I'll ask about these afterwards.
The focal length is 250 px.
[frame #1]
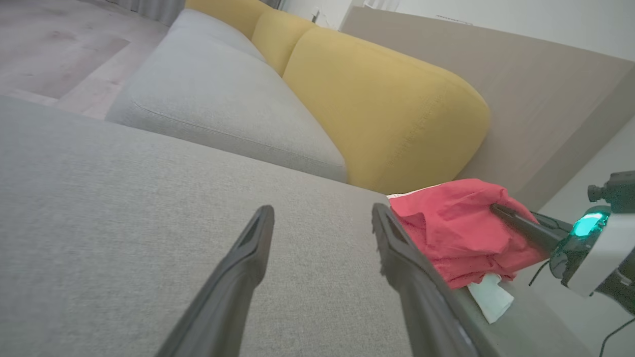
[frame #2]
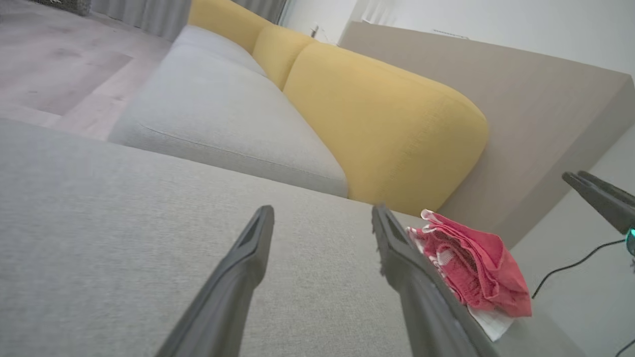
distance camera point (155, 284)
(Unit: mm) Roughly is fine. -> 180
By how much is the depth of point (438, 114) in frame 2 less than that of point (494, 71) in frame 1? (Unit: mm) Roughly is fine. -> 163
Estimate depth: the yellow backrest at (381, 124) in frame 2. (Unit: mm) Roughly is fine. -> 730
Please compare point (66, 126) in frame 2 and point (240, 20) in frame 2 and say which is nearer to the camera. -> point (66, 126) in frame 2
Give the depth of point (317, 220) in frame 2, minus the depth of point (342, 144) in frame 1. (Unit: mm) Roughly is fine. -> -479
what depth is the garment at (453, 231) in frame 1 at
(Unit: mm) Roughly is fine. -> 297
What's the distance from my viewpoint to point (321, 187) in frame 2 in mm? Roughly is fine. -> 652
